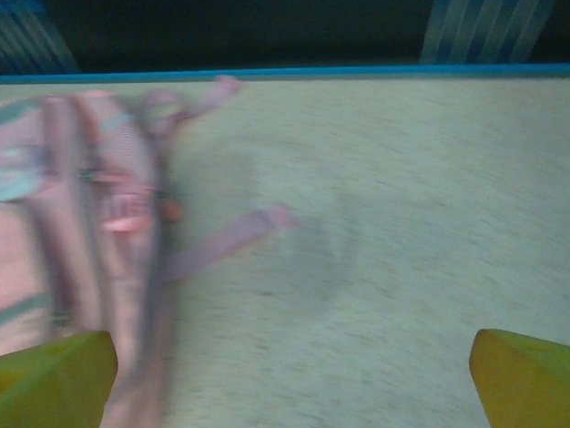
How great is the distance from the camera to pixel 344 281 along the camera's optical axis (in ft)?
0.991

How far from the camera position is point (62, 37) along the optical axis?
0.488 metres

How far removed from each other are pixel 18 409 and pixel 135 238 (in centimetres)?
23.3

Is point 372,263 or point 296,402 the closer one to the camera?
point 296,402

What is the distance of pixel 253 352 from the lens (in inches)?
10.91

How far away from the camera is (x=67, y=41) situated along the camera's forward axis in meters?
0.493

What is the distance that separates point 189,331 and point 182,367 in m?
0.028

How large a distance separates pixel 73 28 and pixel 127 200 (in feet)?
1.091

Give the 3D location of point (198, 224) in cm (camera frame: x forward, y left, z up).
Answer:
(34.8, 8.4, -1.0)

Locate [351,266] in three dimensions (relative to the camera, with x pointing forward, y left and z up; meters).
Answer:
(0.309, -0.057, -0.045)

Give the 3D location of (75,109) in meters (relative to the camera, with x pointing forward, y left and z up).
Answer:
(0.368, 0.217, 0.108)

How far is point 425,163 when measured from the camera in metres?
0.363

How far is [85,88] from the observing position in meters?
0.494

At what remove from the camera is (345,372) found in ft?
0.863

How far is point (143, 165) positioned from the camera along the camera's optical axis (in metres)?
0.328

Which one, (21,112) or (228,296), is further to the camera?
(21,112)

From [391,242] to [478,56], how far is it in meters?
0.289

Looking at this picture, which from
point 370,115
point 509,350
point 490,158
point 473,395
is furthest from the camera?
point 370,115

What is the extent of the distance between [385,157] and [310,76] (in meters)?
0.162

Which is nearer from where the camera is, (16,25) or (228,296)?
(228,296)

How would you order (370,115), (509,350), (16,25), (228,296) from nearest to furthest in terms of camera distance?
(509,350) → (228,296) → (370,115) → (16,25)

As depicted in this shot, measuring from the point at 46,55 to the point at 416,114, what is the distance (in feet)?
1.699

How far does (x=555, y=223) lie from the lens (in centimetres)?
31.3
